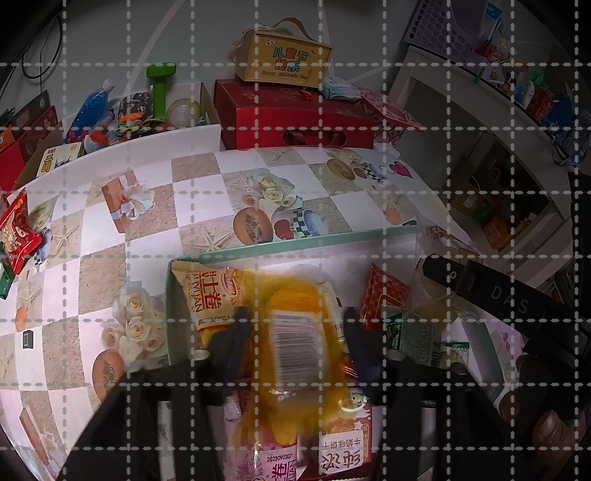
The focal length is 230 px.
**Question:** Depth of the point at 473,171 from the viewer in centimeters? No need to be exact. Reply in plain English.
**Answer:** 110 cm from the camera.

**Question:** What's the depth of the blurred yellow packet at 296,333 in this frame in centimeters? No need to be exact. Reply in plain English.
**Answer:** That's 11 cm.

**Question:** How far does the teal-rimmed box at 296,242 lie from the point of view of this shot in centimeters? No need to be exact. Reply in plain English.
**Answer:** I'd say 20 cm.

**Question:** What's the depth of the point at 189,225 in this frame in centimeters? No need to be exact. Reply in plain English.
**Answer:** About 22 cm from the camera.

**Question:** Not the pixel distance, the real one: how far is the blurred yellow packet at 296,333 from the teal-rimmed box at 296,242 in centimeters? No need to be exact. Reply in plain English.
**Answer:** My estimate is 10 cm.

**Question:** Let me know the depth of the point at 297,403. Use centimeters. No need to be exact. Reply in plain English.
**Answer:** About 9 cm from the camera.

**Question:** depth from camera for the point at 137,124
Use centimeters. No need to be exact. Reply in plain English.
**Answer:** Roughly 33 cm.

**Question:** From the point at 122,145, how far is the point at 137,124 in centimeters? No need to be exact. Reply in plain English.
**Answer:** About 19 cm, straight-line.

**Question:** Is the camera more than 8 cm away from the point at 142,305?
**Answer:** Yes

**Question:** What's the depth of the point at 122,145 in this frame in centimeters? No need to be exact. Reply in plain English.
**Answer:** Its depth is about 22 cm.

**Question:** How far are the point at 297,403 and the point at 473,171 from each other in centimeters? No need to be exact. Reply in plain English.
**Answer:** They're about 169 cm apart.

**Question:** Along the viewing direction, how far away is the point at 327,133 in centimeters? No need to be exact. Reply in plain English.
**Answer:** 43 cm.

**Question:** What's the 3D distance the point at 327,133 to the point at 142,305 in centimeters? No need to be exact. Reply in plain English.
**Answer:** approx 45 cm

